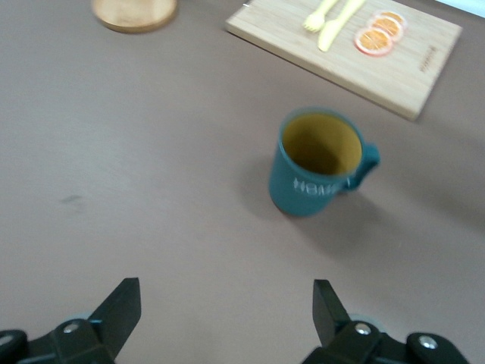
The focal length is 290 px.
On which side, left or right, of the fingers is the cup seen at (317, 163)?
Right
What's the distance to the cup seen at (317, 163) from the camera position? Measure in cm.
About 34.6 centimetres
